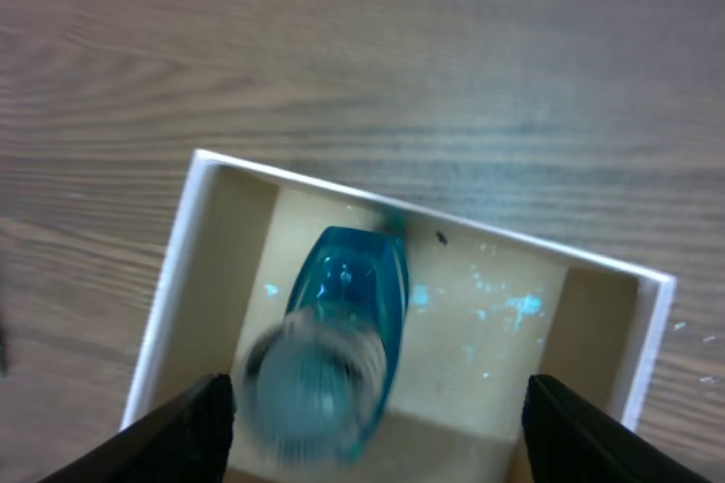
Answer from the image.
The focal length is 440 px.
The container seen at (529, 306): nearer than 34 centimetres to the end effector's fingertips? Return a boolean.
True
hand lined up w/ the blue mouthwash bottle to within 2 centimetres? Return a boolean.
False
Tell me how much farther the gripper must advance to line up with the blue mouthwash bottle. (Unit: cm)
In the pointing direction, the distance still to close between the jaws and the blue mouthwash bottle is 3.3 centimetres.
